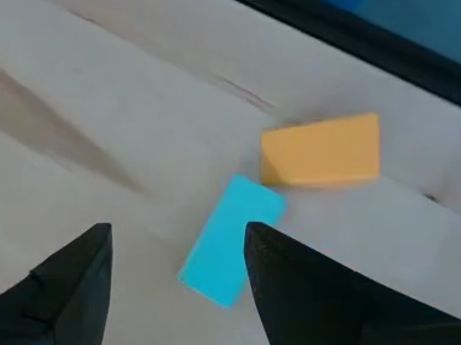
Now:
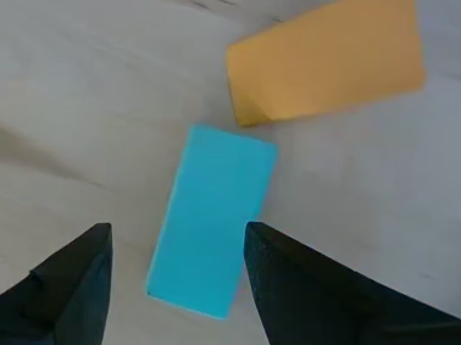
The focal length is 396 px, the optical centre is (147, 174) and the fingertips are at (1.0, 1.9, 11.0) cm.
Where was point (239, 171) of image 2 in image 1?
[260, 208]
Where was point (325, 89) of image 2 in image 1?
[321, 169]
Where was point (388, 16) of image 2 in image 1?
[363, 135]
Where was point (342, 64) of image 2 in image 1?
[334, 156]
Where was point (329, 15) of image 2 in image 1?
[331, 127]
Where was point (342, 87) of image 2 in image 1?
[332, 170]
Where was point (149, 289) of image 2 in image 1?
[181, 277]
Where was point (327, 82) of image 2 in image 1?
[323, 165]
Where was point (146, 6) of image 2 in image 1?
[217, 95]
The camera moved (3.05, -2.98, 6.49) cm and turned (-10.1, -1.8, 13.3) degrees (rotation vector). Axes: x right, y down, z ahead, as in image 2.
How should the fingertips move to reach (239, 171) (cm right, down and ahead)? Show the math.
In image 1: (260, 208)
Lens distortion: small
Corrected for the turn = (260, 208) rotated by (10.1, 1.8, -13.3) degrees = (271, 110)
Shift in y = 110 - 171 = -61 px
Pixels from centre = 110 - 174 = -64 px
Depth = (focal length × move down - pixels from centre × move ahead) / shift = (396 × (-2.98) - (-64) × 6.49) / (-61) = (-1180.08 - (-415.36)) / (-61) = -764.72 / (-61) = 12.5 cm
Right of the camera = (x - centre x) × depth / focal length = (239 - 147) × 12.5 / 396 = 2.9 cm
Down from the camera = (y - centre y) × depth / focal length = (171 - 174) × 12.5 / 396 = -0.1 cm
From the fingertips = (right, down, depth) - fingertips = (2.9, -0.1, 12.5) - (1.0, 1.9, 11.0) = (1.9, -2.0, 1.5) cm
Between the fingers? no
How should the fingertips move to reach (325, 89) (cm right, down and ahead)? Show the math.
In image 1: (321, 169)
Lens distortion: small
Corrected for the turn = (321, 169) rotated by (10.1, 1.8, -13.3) degrees = (327, 55)
Shift in y = 55 - 89 = -34 px
Pixels from centre = 55 - 174 = -119 px
Depth = (focal length × move down - pixels from centre × move ahead) / shift = (396 × (-2.98) - (-119) × 6.49) / (-34) = (-1180.08 - (-772.31)) / (-34) = -407.77 / (-34) = 12.0 cm
Right of the camera = (x - centre x) × depth / focal length = (325 - 147) × 12.0 / 396 = 5.4 cm
Down from the camera = (y - centre y) × depth / focal length = (89 - 174) × 12.0 / 396 = -2.6 cm
From the fingertips = (right, down, depth) - fingertips = (5.4, -2.6, 12.0) - (1.0, 1.9, 11.0) = (4.4, -4.5, 1.0) cm
Between the fingers? no
